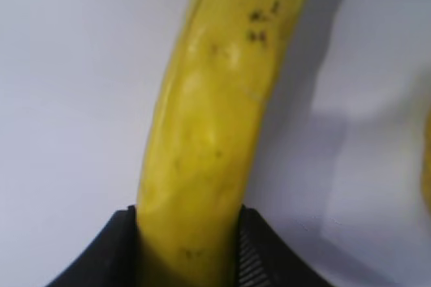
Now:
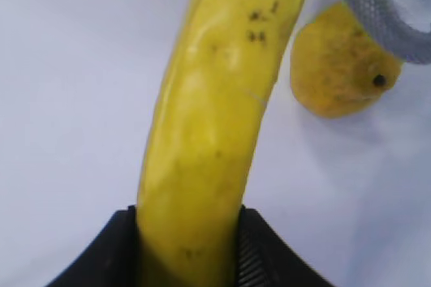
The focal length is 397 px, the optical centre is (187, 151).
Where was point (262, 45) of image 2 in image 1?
moved
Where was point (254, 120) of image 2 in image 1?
moved
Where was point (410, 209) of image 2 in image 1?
out of view
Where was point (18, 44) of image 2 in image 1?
out of view
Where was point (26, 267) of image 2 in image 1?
out of view
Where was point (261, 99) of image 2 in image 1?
moved
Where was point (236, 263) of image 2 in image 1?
on the gripper
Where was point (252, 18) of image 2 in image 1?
moved
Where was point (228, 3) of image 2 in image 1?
moved
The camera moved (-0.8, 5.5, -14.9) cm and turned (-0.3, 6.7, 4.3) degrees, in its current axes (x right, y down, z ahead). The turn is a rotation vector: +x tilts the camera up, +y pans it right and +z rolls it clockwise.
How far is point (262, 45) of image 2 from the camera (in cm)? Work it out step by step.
Match in image 1: it moved, so can't triangulate
Depth by eye ≈ 10.5 cm
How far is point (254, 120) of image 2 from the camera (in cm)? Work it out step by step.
Match in image 1: it moved, so can't triangulate
Depth by eye ≈ 10.8 cm
